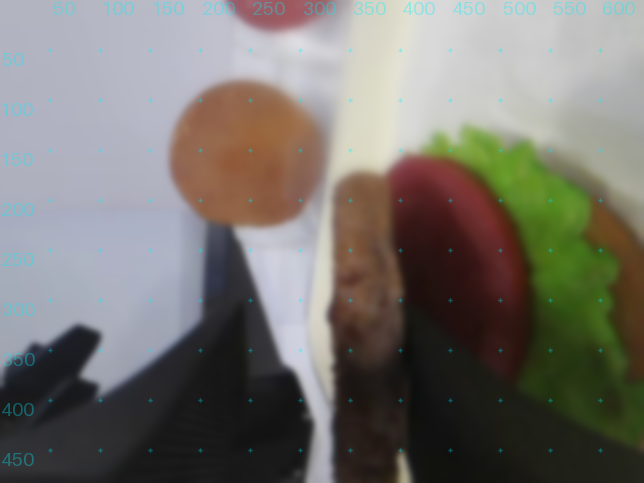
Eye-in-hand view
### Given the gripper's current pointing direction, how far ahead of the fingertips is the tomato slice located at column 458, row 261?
The forward distance from the fingertips along the approach axis to the tomato slice located at column 458, row 261 is 2.1 cm.

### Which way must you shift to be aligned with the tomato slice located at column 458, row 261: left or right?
In the photo, the tomato slice located at column 458, row 261 is found to the right of the gripper.

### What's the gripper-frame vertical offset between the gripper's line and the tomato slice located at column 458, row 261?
In the tool frame, the up-or-down offset from the tool line to the tomato slice located at column 458, row 261 is 0.8 cm up.

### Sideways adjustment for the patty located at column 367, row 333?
The TCP must translate sideways to align with the patty located at column 367, row 333, by 0.9 cm to the right.

